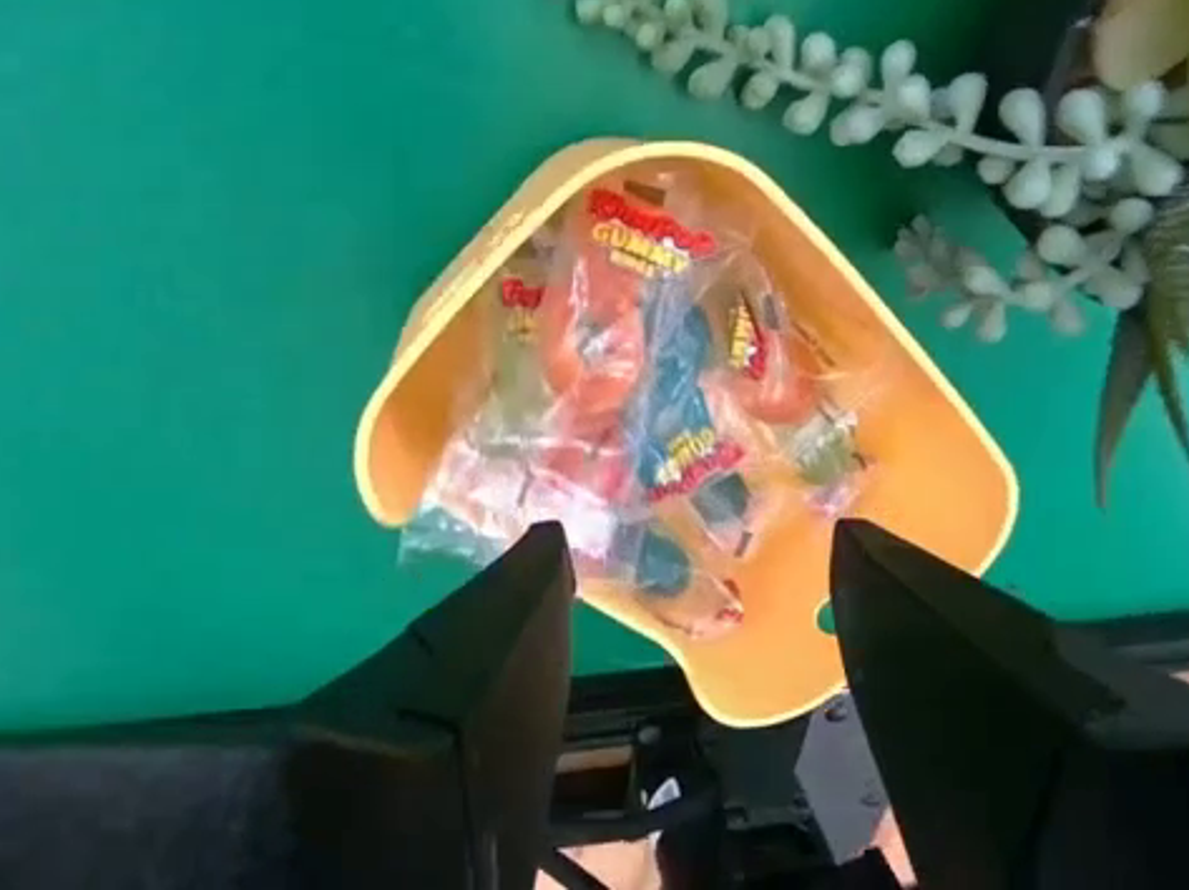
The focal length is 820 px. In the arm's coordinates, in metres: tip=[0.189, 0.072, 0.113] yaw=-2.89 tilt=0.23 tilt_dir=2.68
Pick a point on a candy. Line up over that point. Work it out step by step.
Candy: at (664, 413)
Going straight down, the gripper lands at: (615, 370)
Gap right in the picture ≈ 0.013 m
Gap up in the picture ≈ -0.016 m
Picture right, in the arm's axes = (cos(yaw), sin(yaw)) = (cos(-2.89), sin(-2.89)) = (-0.969, -0.249)
Picture up, in the arm's axes = (-sin(yaw), cos(yaw)) = (0.249, -0.969)
Move = gap right × picture right + gap up × picture up = 0.013 × (-0.969, -0.249) + (-0.016) × (0.249, -0.969) = (-0.017, 0.012) m
Target = tip + move = (0.189, 0.072) + (-0.017, 0.012) = (0.172, 0.084) m
Distance to move = √((-0.017)² + 0.012²) = 0.021 m
Already lined up (within 0.02 m)? 0.021 ≥ 0.02, so no
